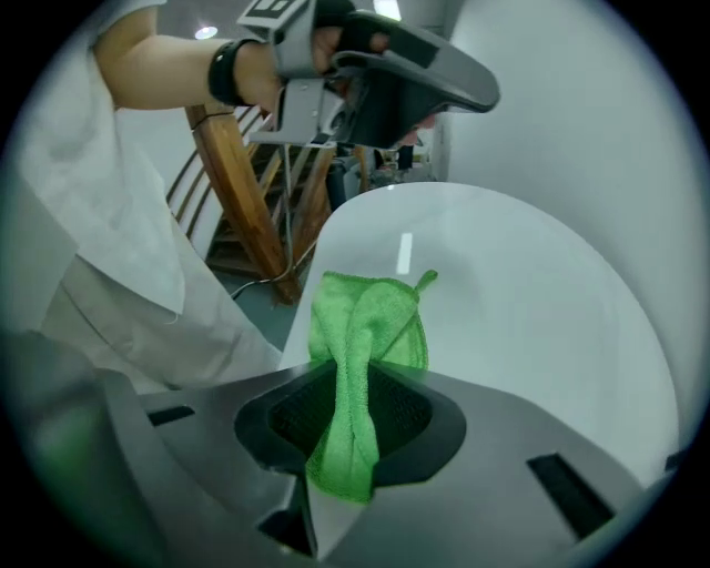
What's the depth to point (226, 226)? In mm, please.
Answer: 1583mm or so.
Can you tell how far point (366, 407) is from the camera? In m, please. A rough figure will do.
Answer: That's 0.10m.
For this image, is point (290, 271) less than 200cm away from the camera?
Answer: Yes.
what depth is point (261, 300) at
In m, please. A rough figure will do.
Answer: About 1.22m.
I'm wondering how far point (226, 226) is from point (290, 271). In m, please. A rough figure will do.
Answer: About 1.28m, straight-line.
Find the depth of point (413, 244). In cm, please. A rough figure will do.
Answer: 23cm or so.
